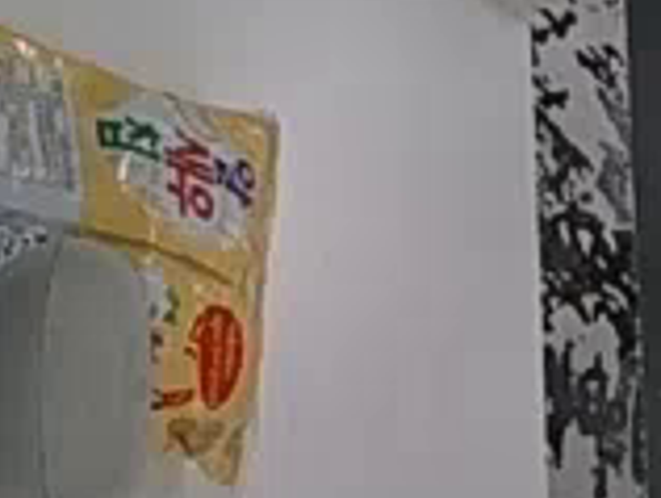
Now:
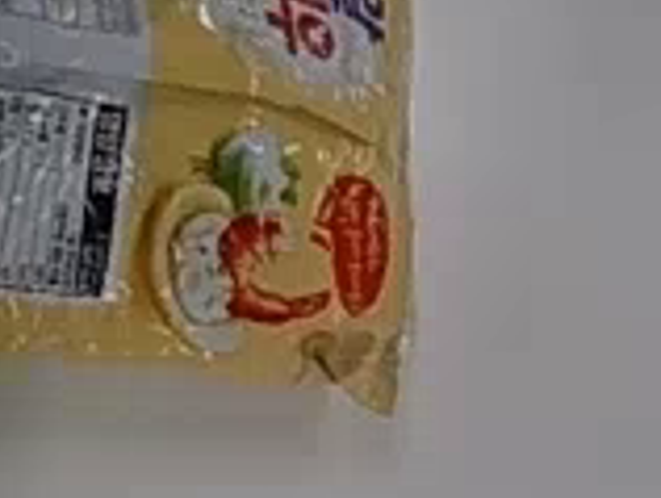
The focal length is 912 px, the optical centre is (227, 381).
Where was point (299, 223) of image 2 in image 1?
[176, 338]
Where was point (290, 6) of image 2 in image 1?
[185, 179]
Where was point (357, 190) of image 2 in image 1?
[221, 317]
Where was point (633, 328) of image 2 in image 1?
[429, 438]
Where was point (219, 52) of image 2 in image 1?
[131, 209]
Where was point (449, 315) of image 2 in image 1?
[286, 415]
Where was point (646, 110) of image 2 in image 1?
[453, 270]
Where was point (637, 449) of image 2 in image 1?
out of view
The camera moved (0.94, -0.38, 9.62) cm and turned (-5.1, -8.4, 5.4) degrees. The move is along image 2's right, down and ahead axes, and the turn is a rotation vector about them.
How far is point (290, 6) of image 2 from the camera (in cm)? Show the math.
Same point in image 1: (185, 179)
Lens distortion: small
With the camera's turn undone = (185, 179) rotated by (5.1, 8.4, -5.4) degrees = (296, 90)
Parallax in y = 90 - 6 = 84 px
Pixels from centre = 90 - 381 = -291 px
Depth = (focal length * move down - pixels from centre * move ahead) / parallax = (912 * (-0.38) - (-291) * 9.62) / 84 = (-346.56 - (-2799.42)) / 84 = 2452.86 / 84 = 29.2 cm
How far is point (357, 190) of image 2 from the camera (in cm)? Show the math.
Same point in image 1: (221, 317)
Lens distortion: small
With the camera's turn undone = (221, 317) rotated by (5.1, 8.4, -5.4) degrees = (346, 228)
Parallax in y = 228 - 190 = 38 px
Pixels from centre = 228 - 381 = -153 px
Depth = (focal length * move down - pixels from centre * move ahead) / parallax = (912 * (-0.38) - (-153) * 9.62) / 38 = (-346.56 - (-1471.86)) / 38 = 1125.3 / 38 = 29.6 cm
